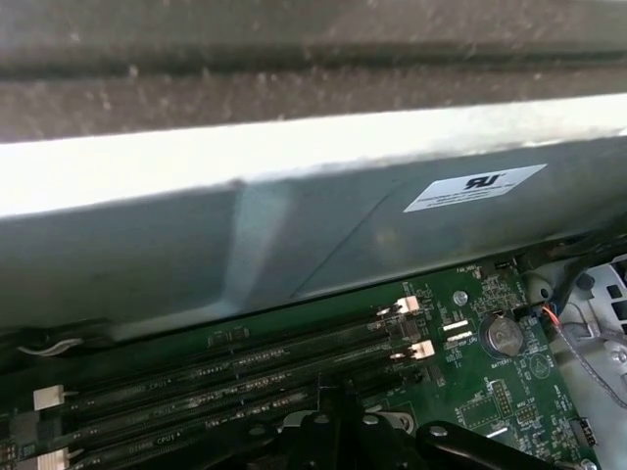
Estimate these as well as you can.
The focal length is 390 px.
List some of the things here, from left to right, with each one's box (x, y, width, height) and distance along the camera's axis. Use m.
- green circuit board: [0, 260, 596, 210]; 0.170 m
- black memory slot: [37, 338, 353, 115]; 0.149 m
- black memory slot: [68, 326, 320, 97]; 0.157 m
- black memory slot: [68, 312, 310, 82]; 0.177 m
- black memory slot: [79, 360, 323, 110]; 0.174 m
- black memory slot: [85, 358, 305, 89]; 0.176 m
- white label sticker: [404, 164, 142, 48]; 0.089 m
- silver screw: [429, 426, 19, 11]; 0.099 m
- silver screw: [453, 291, 15, 15]; 0.200 m

